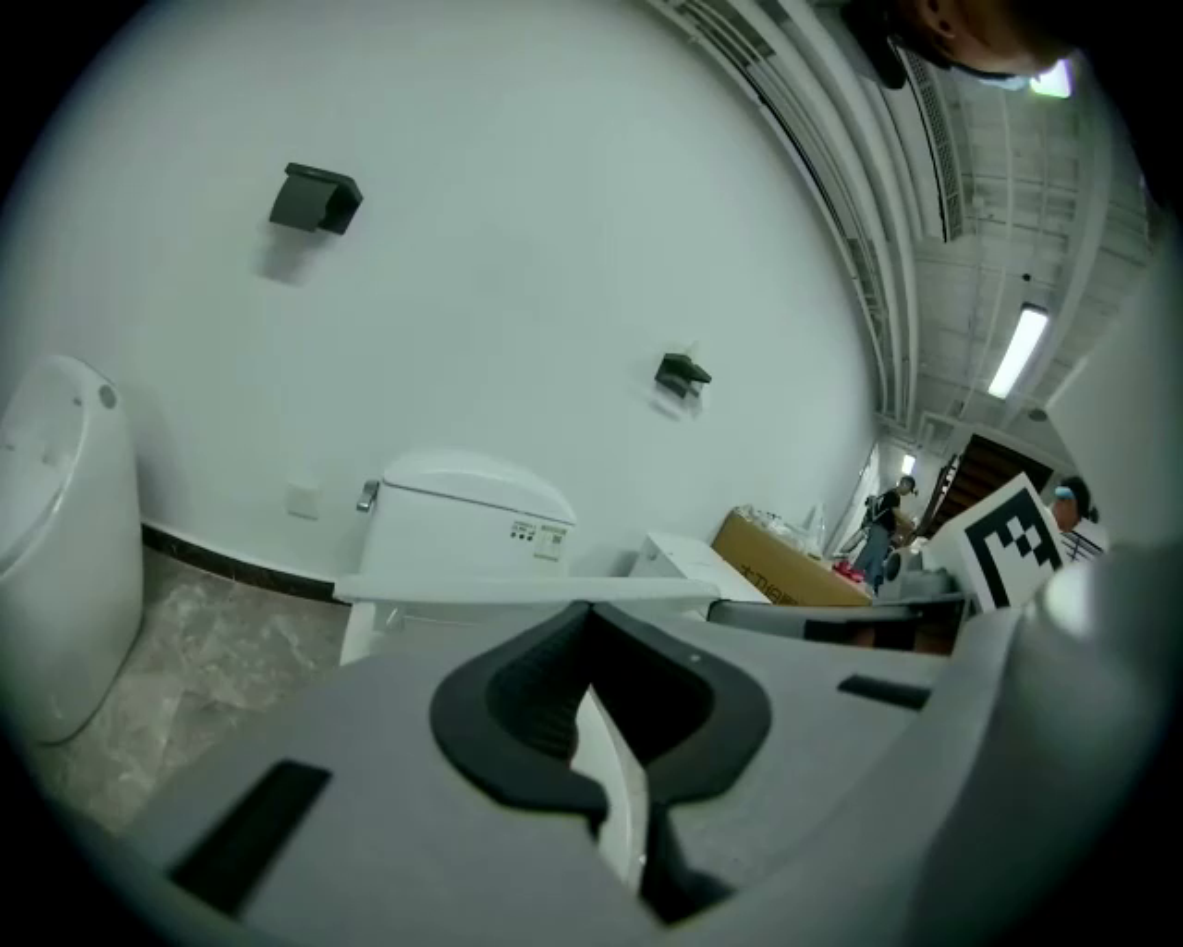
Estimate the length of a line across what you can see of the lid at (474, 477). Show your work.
True span ~ 31.9 cm
Edge pixels: (394, 461), (564, 497)
Apparent span = sqrt((564 - 394)**2 + (497 - 461)**2) = 174 px
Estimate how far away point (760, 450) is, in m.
1.411
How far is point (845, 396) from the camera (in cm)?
193.6
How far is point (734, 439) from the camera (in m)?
1.251
